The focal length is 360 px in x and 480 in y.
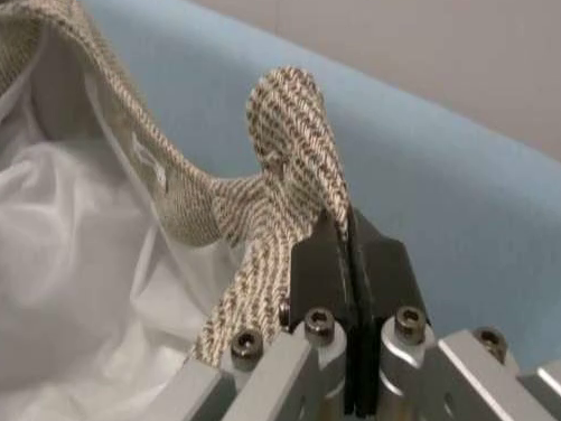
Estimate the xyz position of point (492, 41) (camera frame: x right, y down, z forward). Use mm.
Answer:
(324, -194, 542)

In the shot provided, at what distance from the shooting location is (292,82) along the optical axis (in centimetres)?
14.5

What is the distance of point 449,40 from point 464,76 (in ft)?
0.160

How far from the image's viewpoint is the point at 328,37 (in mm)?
676

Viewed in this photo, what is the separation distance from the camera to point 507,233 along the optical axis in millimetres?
462

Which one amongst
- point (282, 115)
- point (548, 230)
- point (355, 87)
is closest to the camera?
point (282, 115)

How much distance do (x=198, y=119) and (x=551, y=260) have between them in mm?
582

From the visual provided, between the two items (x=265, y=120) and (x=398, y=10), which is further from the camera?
(x=398, y=10)

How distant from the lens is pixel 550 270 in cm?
44.1

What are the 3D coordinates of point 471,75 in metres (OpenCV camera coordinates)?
(0.306, -0.162, 0.568)

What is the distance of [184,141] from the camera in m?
0.709

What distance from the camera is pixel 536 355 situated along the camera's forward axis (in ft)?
1.491

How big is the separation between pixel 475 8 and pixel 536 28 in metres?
0.089

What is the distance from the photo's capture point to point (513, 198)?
0.457 metres

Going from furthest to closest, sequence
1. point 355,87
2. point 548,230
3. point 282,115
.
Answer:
point 355,87 > point 548,230 > point 282,115

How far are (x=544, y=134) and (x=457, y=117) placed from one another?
5.55 inches

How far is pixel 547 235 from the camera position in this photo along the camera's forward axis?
1.440 ft

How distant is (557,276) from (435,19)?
340 mm

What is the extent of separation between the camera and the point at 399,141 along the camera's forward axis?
523 millimetres

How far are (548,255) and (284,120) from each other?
460 mm

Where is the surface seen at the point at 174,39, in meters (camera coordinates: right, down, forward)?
(-0.194, -0.234, 0.691)

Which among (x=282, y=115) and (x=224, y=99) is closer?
(x=282, y=115)

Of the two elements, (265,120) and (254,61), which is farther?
(254,61)
